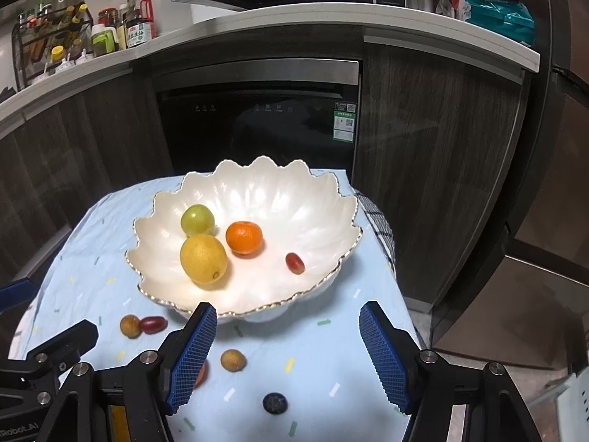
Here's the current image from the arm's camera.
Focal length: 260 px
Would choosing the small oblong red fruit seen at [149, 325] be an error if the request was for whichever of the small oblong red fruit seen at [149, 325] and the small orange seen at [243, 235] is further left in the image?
no

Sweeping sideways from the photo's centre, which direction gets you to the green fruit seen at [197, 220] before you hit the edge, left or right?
left

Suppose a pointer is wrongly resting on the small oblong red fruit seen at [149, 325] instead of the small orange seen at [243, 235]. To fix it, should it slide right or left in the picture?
right

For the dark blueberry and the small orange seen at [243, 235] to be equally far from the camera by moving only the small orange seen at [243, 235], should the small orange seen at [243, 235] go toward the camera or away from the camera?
toward the camera

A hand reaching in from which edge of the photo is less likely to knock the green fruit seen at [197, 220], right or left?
right

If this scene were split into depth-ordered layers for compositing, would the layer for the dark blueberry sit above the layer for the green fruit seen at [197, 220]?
yes

